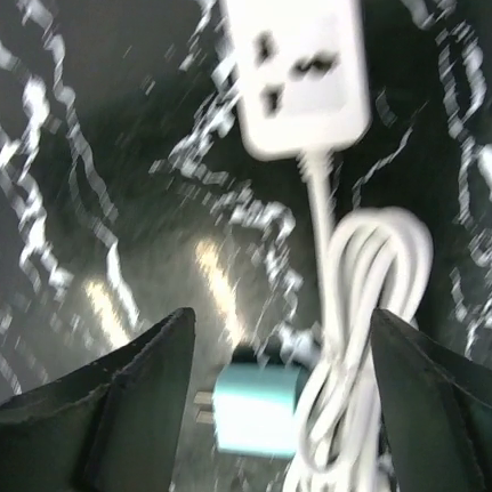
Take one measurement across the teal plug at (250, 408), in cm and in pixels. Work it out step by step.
True span ≈ 4.2 cm
Opposite edges: (213, 405), (293, 413)
Span in pixels = sqrt((293 - 213)^2 + (413 - 405)^2) = 80 px
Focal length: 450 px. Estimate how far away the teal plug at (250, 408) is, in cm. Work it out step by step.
Distance = focal length * true span / span in pixels = 450 * 4.2 / 80 = 23.6 cm
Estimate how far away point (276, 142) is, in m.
0.177
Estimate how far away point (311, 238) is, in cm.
22.1
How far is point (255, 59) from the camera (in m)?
0.167
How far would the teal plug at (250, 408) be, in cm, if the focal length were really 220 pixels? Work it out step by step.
Distance = focal length * true span / span in pixels = 220 * 4.2 / 80 = 11.6 cm
